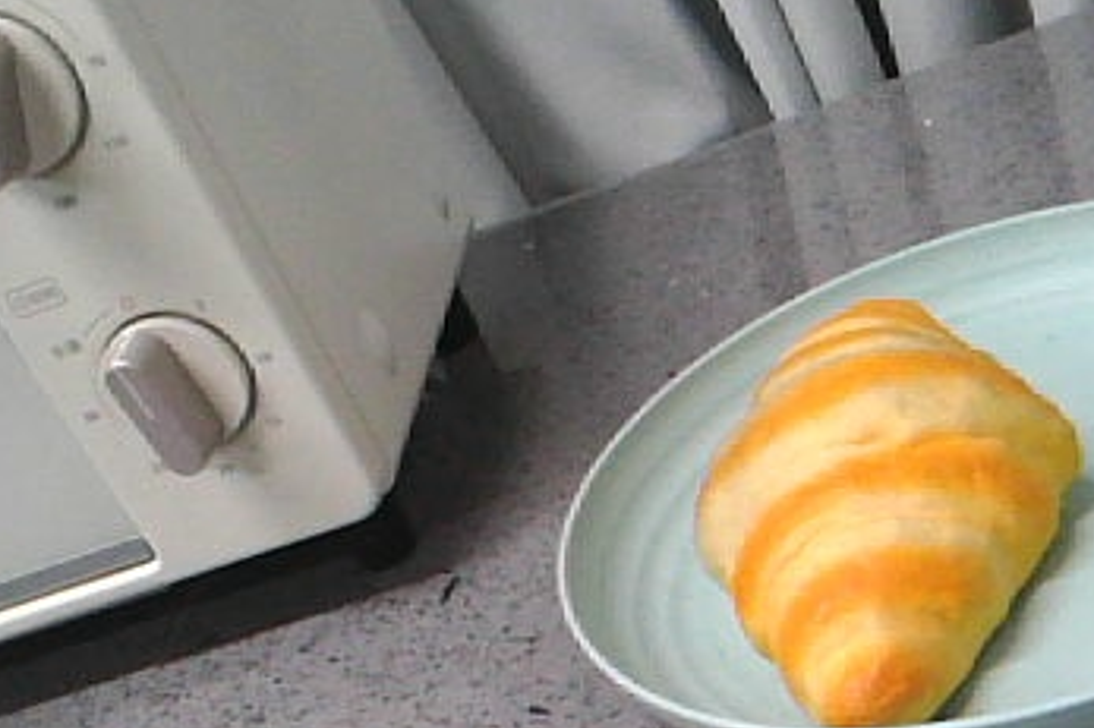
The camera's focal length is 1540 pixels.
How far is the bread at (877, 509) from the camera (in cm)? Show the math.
True span ≈ 7.6 cm
Endpoints: (770, 658), (989, 357)
Span in pixels = √((989 - 770)² + (658 - 357)²) = 372 px
Distance from the camera = focal length · true span / span in pixels = 1540 · 7.6 / 372 = 31.5 cm
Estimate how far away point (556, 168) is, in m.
0.681
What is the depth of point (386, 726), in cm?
36.6
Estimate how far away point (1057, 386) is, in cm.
37.5
